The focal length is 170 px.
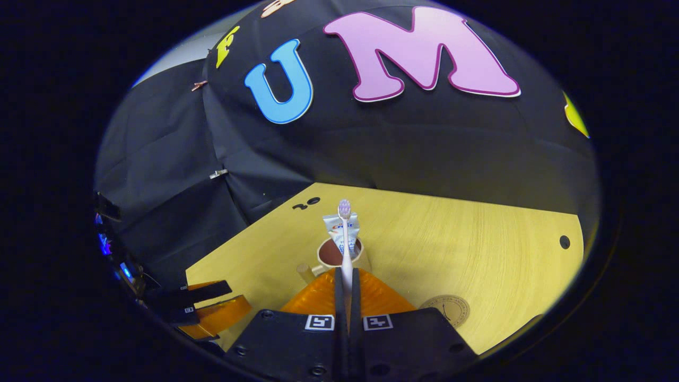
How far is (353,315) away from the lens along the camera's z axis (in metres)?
0.067

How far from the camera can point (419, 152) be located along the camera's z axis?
371 millimetres

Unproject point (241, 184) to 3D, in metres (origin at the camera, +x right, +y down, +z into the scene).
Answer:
(-0.611, -0.075, 0.925)

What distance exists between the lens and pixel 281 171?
0.764 m

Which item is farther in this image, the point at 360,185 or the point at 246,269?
the point at 360,185

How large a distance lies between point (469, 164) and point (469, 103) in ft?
0.529

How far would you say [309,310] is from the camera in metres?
0.072

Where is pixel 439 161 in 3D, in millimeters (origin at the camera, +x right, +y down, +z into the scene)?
(238, -93, 355)

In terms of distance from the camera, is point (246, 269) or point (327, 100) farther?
point (327, 100)

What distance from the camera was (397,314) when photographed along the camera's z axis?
0.059 metres

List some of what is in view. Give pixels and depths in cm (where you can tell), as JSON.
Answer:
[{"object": "cup", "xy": [326, 257], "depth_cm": 25.6}, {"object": "white toothbrush", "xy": [345, 239]}, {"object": "coaster", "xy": [448, 310]}, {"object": "table", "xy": [477, 254], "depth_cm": 23.4}]

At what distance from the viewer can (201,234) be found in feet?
2.744

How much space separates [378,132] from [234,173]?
0.902m

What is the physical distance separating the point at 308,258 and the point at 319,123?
42.3cm

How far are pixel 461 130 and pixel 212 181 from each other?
4.007 ft

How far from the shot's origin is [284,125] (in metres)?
0.541

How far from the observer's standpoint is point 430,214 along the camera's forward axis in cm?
39.3

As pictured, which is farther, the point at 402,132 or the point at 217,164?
the point at 217,164
